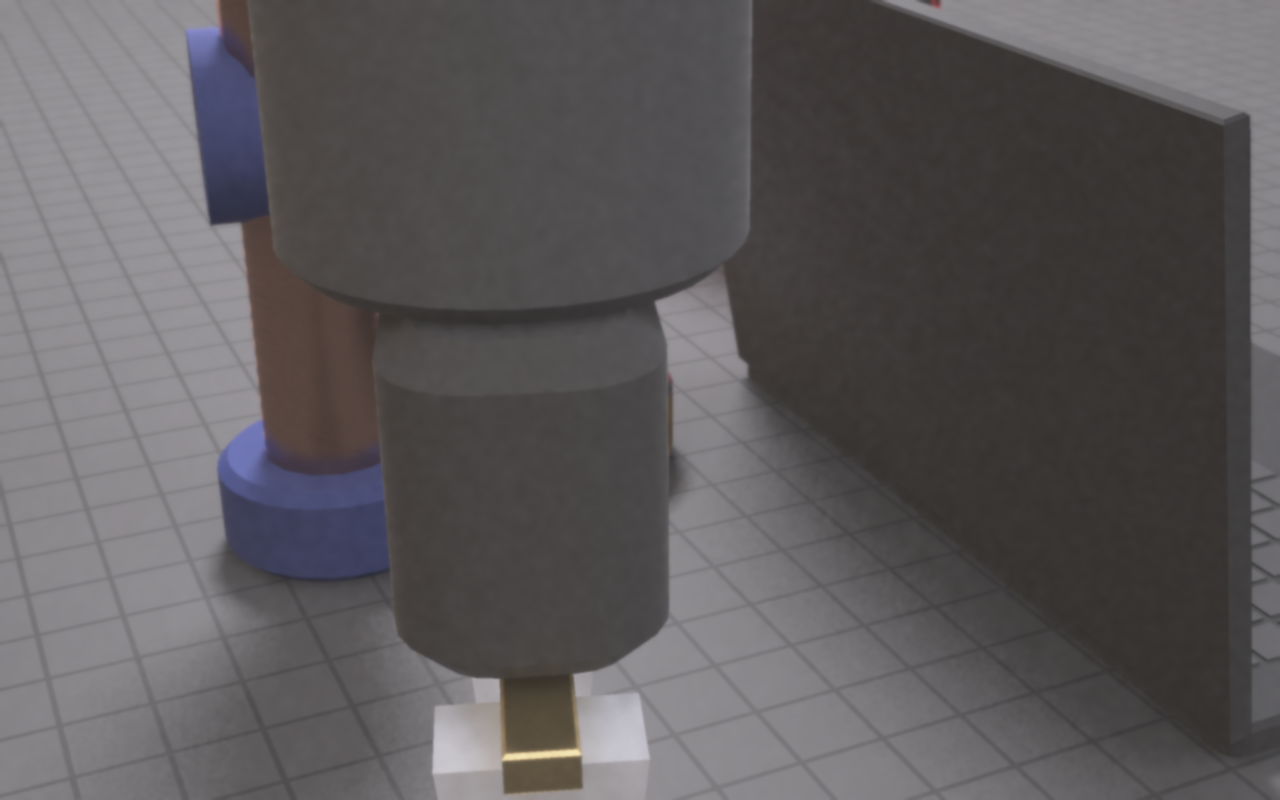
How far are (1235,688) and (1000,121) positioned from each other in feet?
0.574

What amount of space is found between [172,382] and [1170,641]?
447 mm

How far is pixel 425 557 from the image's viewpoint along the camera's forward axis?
20.8 cm

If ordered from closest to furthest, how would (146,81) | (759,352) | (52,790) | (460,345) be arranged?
(460,345) → (52,790) → (759,352) → (146,81)

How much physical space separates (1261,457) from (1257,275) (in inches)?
9.55

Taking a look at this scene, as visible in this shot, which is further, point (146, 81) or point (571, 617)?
point (146, 81)

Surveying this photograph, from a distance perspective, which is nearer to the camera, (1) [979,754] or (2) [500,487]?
(2) [500,487]

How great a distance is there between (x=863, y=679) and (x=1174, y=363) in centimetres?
14.9

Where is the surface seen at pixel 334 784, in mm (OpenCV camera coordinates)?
(-88, 111, 486)

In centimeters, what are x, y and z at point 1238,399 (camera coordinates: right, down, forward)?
(15.4, 0.0, 43.3)

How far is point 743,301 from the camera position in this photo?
717mm

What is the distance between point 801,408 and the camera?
0.701 metres

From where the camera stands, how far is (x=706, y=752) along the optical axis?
498 mm

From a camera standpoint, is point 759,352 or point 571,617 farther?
point 759,352

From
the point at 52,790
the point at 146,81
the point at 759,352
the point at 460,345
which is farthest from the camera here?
the point at 146,81

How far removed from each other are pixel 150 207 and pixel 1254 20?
93.2 cm

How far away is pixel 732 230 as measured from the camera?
0.216 metres

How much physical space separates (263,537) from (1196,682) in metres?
0.309

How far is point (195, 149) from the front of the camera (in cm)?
107.6

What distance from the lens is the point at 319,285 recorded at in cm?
20.9

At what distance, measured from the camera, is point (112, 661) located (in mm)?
544

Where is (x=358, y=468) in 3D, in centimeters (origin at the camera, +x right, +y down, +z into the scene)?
(-9.9, 2.4, 58.9)

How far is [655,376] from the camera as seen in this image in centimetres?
20.4
